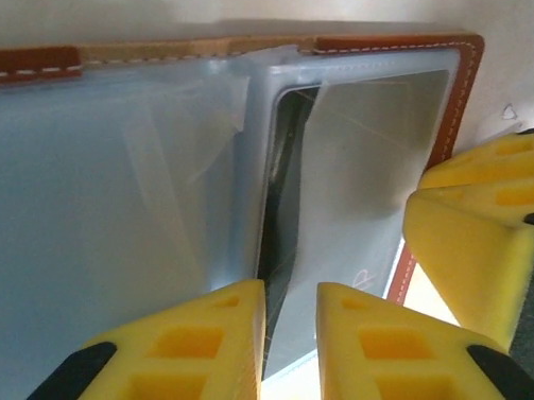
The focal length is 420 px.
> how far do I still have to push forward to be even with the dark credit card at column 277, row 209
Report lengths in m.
In the gripper's forward direction, the gap from the tips to the dark credit card at column 277, row 209 measures 0.008 m.
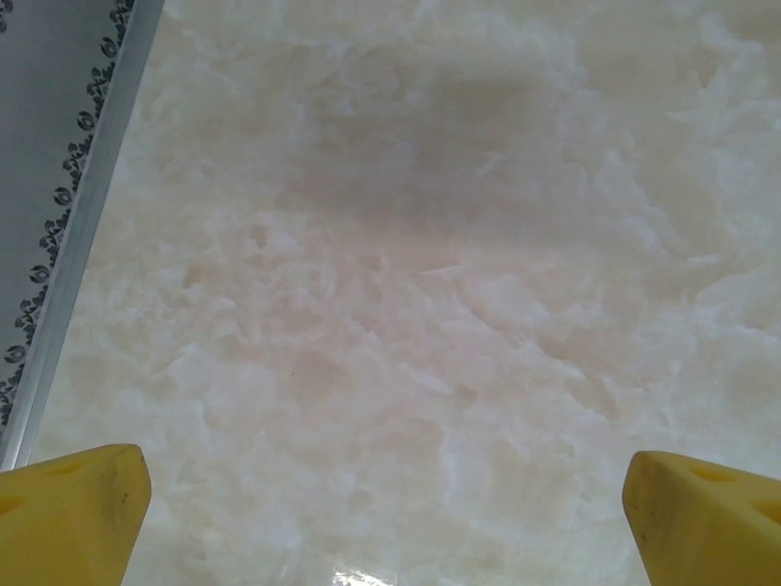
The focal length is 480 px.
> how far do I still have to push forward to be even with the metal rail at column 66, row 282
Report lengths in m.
In the gripper's forward direction, the gap from the tips to the metal rail at column 66, row 282 measures 0.224 m.
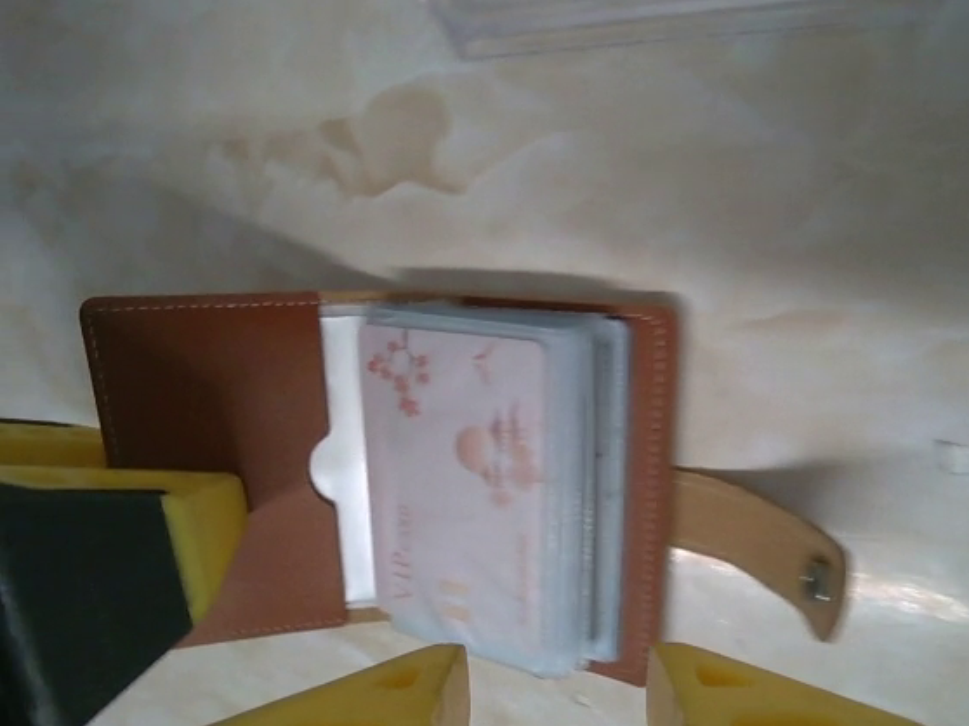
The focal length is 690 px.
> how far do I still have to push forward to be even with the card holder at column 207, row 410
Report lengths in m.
In the gripper's forward direction, the gap from the tips to the card holder at column 207, row 410 measures 0.100 m.
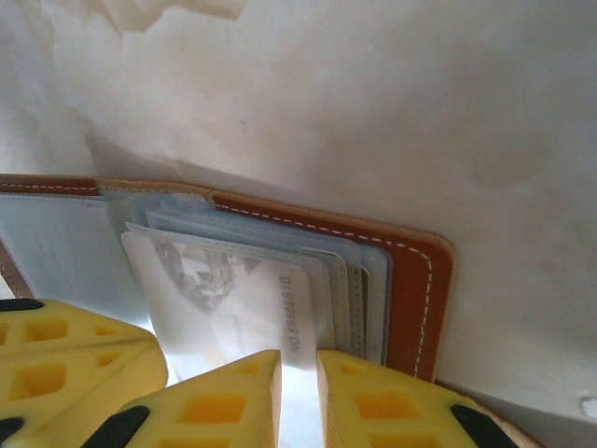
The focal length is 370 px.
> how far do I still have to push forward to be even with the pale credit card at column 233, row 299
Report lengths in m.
In the gripper's forward direction, the gap from the tips to the pale credit card at column 233, row 299 measures 0.006 m.
